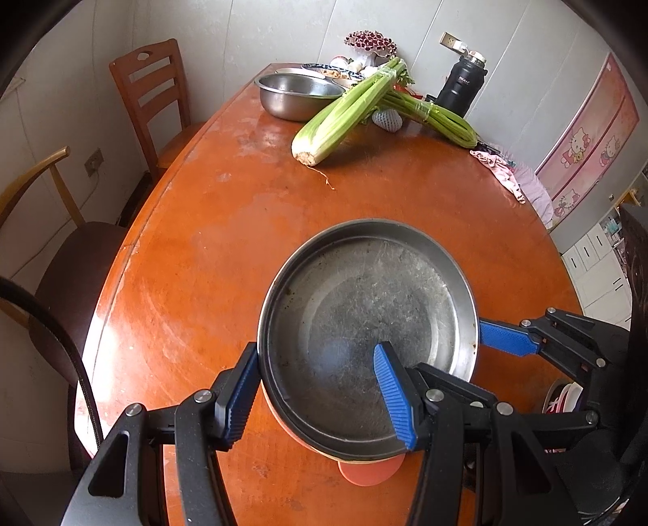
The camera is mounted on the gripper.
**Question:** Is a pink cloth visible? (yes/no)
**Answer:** Yes.

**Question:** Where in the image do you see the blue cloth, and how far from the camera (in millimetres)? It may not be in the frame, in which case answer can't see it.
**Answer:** can't see it

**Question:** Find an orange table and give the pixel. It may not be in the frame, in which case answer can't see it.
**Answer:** 195,251

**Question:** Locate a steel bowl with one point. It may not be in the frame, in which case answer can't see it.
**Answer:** 296,93

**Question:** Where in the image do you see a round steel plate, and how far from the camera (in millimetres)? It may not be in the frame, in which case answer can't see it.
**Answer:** 373,320, 147 mm

